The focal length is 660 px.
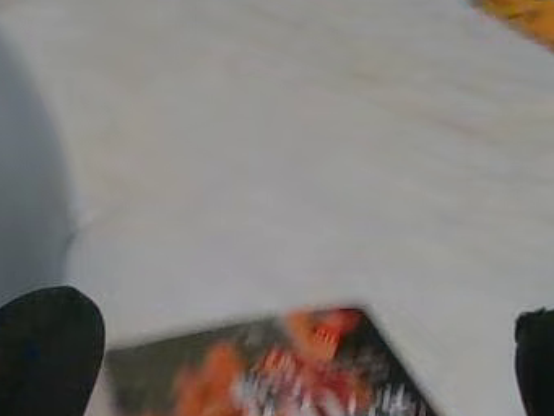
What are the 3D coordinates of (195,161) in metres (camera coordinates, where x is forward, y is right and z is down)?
(0.504, -0.061, -0.034)

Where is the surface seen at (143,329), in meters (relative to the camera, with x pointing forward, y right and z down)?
(0.331, -0.068, 0.062)

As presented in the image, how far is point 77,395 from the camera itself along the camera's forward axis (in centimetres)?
8.6

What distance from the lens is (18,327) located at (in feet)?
0.27

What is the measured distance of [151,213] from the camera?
0.43m

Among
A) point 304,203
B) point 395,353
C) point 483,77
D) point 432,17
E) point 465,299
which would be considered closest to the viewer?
point 395,353

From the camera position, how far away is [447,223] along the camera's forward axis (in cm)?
49.1

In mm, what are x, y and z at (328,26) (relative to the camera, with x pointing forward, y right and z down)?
(868, 66, -227)

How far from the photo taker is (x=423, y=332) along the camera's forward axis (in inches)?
14.68

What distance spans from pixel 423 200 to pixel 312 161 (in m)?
0.09

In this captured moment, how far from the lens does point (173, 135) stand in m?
0.54

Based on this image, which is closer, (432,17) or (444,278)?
(444,278)

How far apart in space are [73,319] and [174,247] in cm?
31.3

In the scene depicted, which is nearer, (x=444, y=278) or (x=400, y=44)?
(x=444, y=278)

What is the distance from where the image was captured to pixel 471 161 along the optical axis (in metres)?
0.59

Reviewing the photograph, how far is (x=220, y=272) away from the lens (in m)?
0.39

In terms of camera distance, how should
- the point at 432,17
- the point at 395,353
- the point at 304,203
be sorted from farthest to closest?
1. the point at 432,17
2. the point at 304,203
3. the point at 395,353

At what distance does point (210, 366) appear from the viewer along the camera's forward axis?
309mm

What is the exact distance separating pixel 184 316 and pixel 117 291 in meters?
0.04

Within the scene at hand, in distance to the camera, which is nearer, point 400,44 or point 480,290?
point 480,290

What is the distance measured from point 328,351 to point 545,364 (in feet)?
0.82

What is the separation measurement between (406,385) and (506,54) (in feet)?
2.21

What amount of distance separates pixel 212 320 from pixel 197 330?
1.8 cm
